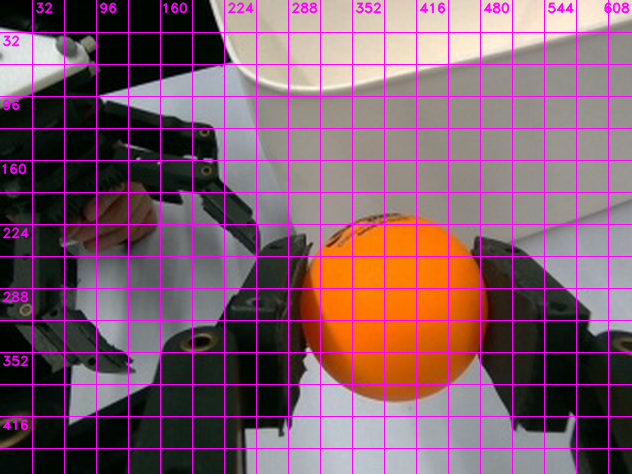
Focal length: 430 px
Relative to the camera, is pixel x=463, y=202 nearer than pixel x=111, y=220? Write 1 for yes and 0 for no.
1
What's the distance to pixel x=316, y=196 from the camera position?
about 7.2 inches
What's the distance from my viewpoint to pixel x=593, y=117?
about 6.9 inches
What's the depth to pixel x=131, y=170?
about 8.6 inches
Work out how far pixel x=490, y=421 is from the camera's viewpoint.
about 8.1 inches
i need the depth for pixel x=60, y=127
about 7.7 inches
